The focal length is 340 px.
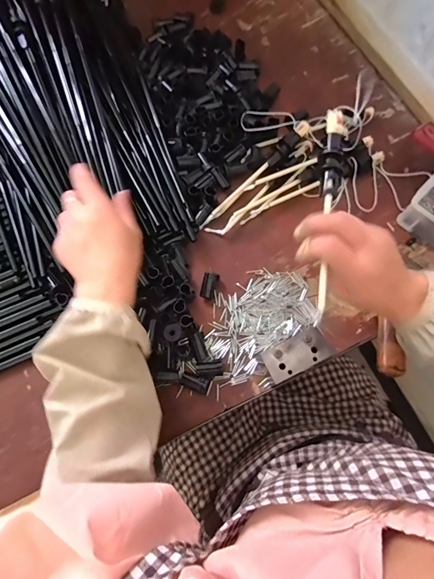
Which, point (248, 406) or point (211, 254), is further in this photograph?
point (248, 406)

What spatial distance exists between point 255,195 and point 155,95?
240 mm

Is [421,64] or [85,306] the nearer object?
[85,306]

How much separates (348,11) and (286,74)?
149mm

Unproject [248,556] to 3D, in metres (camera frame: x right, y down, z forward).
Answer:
(0.019, 0.164, 0.213)

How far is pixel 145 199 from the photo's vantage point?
0.47 metres

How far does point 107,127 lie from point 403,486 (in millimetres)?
530

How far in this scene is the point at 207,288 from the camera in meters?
0.47

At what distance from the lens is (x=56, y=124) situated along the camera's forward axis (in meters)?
0.45

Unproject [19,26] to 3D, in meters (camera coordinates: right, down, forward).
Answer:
(-0.276, -0.367, 0.470)

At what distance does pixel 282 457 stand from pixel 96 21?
0.73 metres

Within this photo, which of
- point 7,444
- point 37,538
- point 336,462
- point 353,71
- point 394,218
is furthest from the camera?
point 353,71

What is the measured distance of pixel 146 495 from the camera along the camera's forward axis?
0.911 ft

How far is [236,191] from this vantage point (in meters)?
0.51

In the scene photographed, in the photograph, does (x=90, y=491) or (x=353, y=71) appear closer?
(x=90, y=491)

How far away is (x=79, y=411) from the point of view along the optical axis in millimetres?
298

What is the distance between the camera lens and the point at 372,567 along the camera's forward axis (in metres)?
0.20

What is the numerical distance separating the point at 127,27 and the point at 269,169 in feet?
1.23

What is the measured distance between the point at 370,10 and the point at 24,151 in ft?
2.00

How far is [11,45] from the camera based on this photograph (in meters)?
0.46

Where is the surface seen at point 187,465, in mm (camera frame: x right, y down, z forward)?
(-47, 275, 538)

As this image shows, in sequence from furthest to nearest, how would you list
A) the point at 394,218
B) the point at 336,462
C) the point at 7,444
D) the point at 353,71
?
the point at 353,71 > the point at 394,218 > the point at 7,444 > the point at 336,462

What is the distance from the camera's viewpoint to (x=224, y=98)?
1.843 feet
